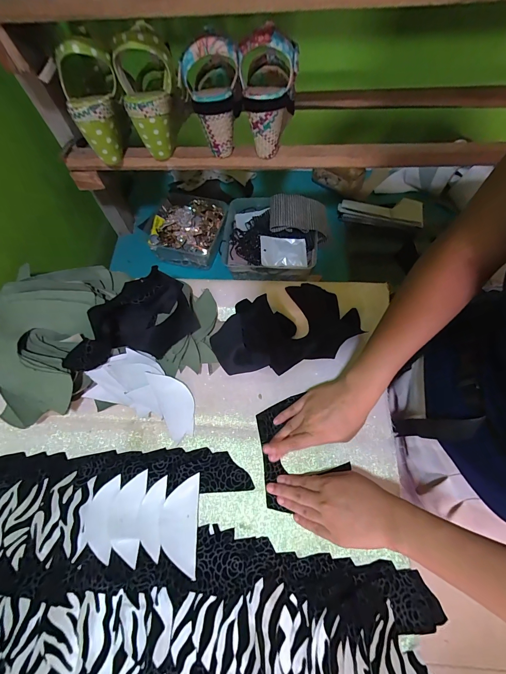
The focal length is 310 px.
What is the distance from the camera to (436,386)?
373 mm

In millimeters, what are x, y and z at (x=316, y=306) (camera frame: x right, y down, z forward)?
(105, -51, 505)

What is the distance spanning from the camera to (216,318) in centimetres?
49.5

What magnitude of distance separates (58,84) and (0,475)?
56.5 cm

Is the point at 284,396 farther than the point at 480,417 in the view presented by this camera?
Yes

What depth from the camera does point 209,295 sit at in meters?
0.513

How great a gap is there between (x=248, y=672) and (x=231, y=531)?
0.425ft

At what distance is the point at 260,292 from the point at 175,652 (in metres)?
0.465

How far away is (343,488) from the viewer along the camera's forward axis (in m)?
0.355

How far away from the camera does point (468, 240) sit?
0.292m

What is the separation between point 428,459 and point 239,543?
0.911ft

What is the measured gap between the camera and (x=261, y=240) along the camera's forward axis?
0.630m

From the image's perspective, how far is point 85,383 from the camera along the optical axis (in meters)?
0.449

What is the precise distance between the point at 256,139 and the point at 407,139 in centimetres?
52.9

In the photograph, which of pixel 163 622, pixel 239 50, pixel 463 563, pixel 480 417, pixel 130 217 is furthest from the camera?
pixel 130 217

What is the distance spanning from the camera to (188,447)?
43.3cm

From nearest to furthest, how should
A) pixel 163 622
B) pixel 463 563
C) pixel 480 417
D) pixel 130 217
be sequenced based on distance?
pixel 463 563 → pixel 480 417 → pixel 163 622 → pixel 130 217

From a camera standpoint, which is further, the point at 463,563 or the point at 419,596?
the point at 419,596

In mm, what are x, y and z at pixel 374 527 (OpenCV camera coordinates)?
(127, 200, 320)

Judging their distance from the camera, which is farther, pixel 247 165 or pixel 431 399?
pixel 247 165

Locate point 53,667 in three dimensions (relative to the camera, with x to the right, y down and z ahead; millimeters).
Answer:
(-216, 358, 331)

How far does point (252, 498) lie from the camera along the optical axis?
40.5 cm

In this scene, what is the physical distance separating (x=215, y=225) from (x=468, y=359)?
0.549 m
